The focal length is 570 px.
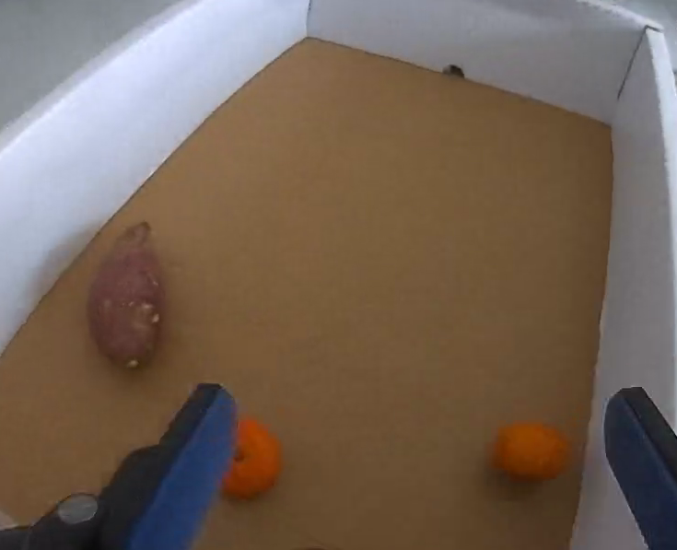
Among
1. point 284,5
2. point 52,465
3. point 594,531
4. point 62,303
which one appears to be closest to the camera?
point 594,531

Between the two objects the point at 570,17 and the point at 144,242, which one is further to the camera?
the point at 570,17

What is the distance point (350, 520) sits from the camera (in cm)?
22.4

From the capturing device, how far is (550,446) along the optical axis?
0.23 metres

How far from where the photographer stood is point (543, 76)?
0.42 m

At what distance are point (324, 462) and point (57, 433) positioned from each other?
127mm

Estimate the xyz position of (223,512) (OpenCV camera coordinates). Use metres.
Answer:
(-0.051, 0.100, 0.223)

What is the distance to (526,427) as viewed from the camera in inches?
9.14

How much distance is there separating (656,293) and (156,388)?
0.23m

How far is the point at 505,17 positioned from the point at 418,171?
0.15 metres

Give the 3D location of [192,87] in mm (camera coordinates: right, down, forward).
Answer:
(-99, -121, 354)

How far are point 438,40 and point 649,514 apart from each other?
426 millimetres

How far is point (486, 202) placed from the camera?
35.5 centimetres

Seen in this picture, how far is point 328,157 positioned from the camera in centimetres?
37.4

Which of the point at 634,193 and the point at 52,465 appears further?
the point at 634,193

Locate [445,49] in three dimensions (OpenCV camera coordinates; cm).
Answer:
(8.5, -18.6, 43.8)

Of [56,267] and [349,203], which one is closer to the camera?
[56,267]

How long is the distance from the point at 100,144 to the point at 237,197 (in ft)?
0.30

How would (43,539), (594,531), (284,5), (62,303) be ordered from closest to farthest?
(43,539) → (594,531) → (62,303) → (284,5)

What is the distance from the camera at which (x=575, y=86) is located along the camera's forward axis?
41.1 centimetres

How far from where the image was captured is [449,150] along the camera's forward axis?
386 mm

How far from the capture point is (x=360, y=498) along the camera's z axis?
0.758 ft

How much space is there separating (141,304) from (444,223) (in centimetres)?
18.4
